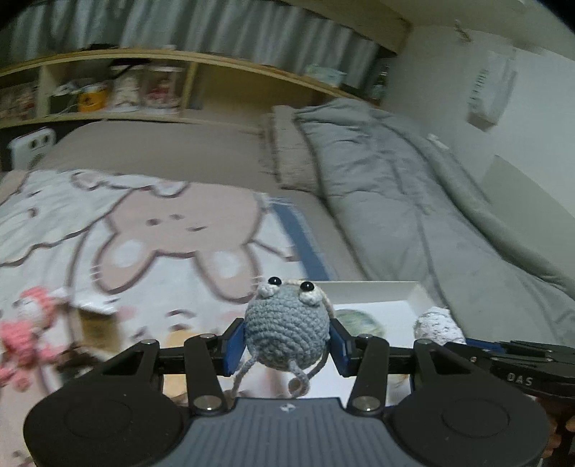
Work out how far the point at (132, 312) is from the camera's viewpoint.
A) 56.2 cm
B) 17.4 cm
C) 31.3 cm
C)

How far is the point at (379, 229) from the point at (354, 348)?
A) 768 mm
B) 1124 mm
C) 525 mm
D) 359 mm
C)

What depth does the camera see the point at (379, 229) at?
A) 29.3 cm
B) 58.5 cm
B)

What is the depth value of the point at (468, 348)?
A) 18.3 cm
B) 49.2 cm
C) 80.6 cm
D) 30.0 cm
A)

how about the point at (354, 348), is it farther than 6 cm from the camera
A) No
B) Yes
B)

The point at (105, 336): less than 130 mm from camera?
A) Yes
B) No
B)

